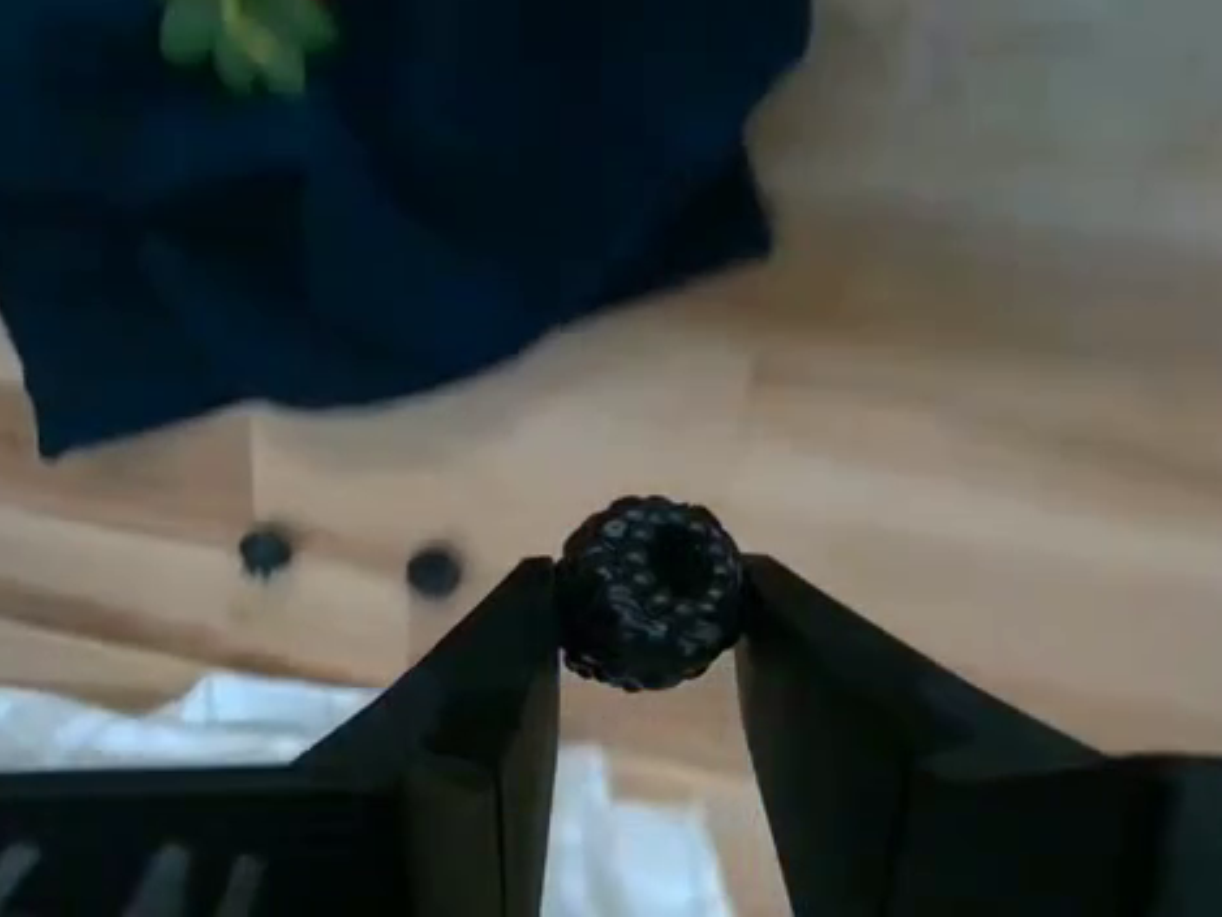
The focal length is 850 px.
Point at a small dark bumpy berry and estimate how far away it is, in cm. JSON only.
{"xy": [650, 592], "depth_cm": 9.4}
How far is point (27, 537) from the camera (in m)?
0.278
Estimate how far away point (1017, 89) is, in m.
0.179
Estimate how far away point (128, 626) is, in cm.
27.8
